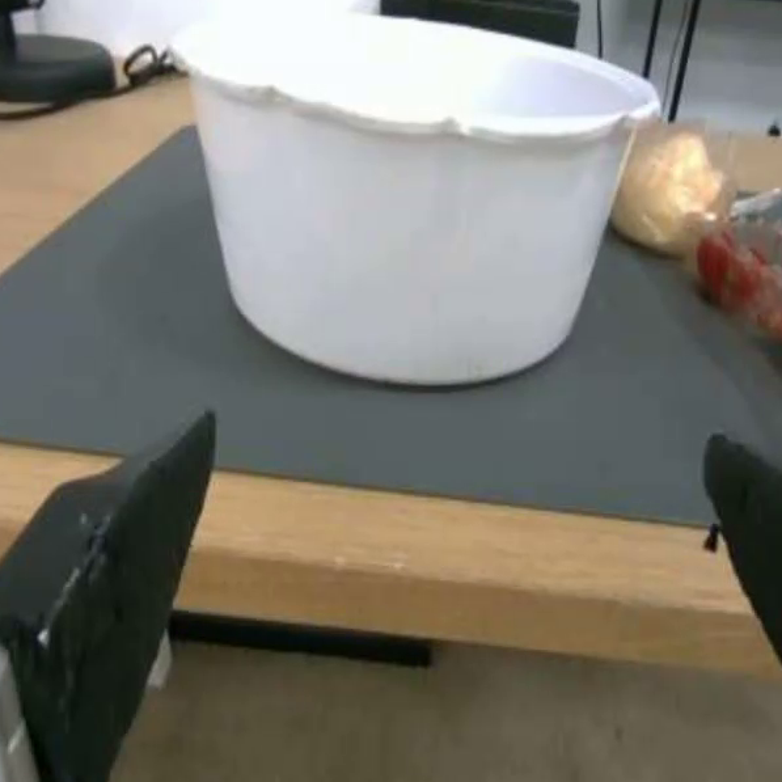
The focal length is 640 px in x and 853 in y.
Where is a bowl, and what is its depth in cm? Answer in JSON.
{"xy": [409, 228], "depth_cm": 24.3}
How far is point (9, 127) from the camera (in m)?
0.500
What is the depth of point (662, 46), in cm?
253.2
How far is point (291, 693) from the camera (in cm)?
114.0
